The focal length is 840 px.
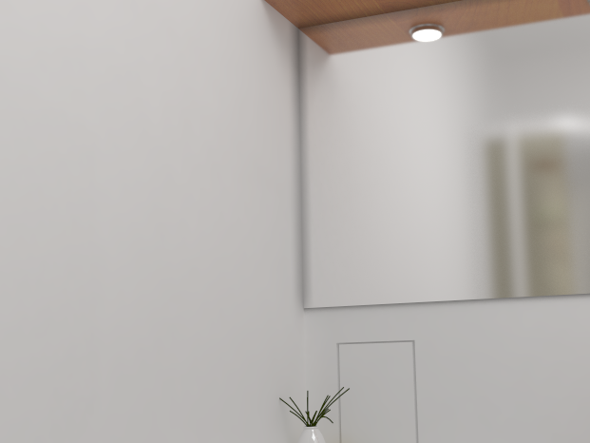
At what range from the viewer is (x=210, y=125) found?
6.98 ft

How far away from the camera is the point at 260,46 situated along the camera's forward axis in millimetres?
2427

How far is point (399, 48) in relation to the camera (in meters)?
2.53

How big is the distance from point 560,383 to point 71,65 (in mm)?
1457

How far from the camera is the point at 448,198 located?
2.40 meters

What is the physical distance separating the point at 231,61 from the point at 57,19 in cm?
68

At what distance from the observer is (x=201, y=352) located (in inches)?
78.9

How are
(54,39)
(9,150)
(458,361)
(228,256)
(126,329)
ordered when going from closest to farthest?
(9,150), (54,39), (126,329), (228,256), (458,361)

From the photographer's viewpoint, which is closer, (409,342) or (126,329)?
(126,329)

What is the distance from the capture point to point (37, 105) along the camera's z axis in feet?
5.15

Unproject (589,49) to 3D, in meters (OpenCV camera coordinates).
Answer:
(0.82, -0.48, 2.28)

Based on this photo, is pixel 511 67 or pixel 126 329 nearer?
pixel 126 329

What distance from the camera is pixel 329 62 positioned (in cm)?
262

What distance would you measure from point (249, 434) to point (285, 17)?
1.25 m

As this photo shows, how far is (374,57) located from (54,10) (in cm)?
116

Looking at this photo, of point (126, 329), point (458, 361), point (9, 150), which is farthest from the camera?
point (458, 361)

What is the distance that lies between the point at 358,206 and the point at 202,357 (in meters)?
0.74

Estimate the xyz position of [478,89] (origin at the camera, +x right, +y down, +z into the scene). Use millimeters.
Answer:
(530, -381, 2405)

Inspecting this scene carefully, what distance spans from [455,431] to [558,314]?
0.43m

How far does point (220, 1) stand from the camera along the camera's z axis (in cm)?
223

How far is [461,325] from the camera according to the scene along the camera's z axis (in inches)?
92.2

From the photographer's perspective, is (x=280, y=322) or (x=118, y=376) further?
(x=280, y=322)

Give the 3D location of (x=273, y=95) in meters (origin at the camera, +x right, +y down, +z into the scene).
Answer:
(-0.06, -0.37, 2.47)
